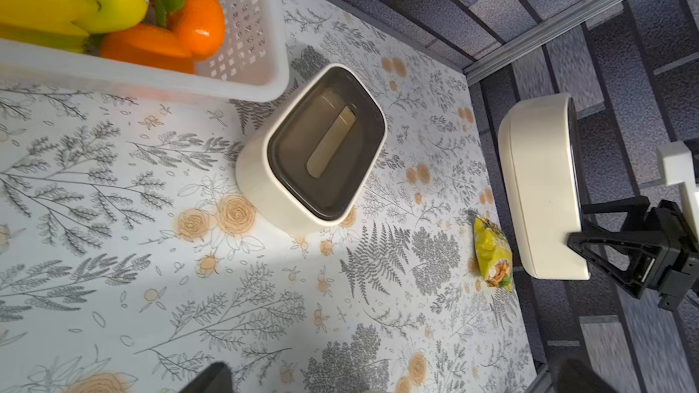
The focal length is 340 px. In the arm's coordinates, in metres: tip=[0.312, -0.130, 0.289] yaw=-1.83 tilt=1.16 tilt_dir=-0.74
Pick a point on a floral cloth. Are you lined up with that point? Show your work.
Floral cloth: pixel (102, 270)
Going straight down, the gripper lands at: (140, 374)
Offset right in the image: about -0.046 m
Offset up in the image: about 0.067 m
Image right, in the arm's axes = (cos(yaw), sin(yaw)) = (cos(-1.83), sin(-1.83)) = (-0.256, -0.967)
Image up, in the arm's axes = (-sin(yaw), cos(yaw)) = (0.967, -0.256)
Move = offset right * image right + offset up * image up = -0.046 * (-0.256, -0.967) + 0.067 * (0.967, -0.256) = (0.077, 0.027) m
Target = tip + move = (0.312, -0.130) + (0.077, 0.027) = (0.389, -0.103) m
Distance to move = sqrt(0.077^2 + 0.027^2) = 0.082 m
Lined up (within 0.02 m)? 0.082 >= 0.02, so no
